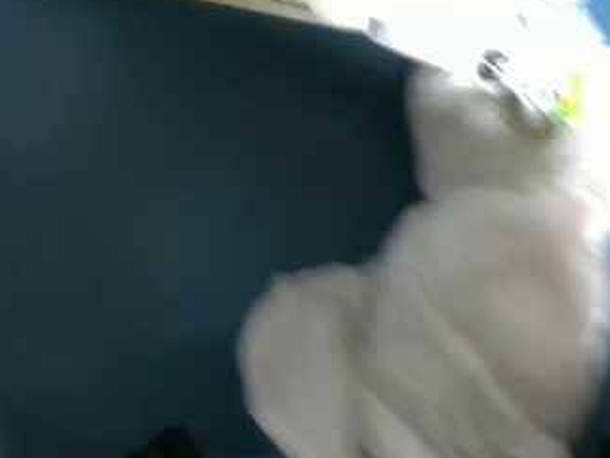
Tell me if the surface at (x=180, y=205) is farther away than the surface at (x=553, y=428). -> yep
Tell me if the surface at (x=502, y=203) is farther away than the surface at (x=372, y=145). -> nope
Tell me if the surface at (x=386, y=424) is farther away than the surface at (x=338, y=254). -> nope
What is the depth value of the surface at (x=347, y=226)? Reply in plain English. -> 11.5 cm from the camera.
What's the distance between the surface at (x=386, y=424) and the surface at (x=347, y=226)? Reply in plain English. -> Somewhere around 4.3 cm.
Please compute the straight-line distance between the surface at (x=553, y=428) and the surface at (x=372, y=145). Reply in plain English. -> Roughly 5.8 cm in a straight line.
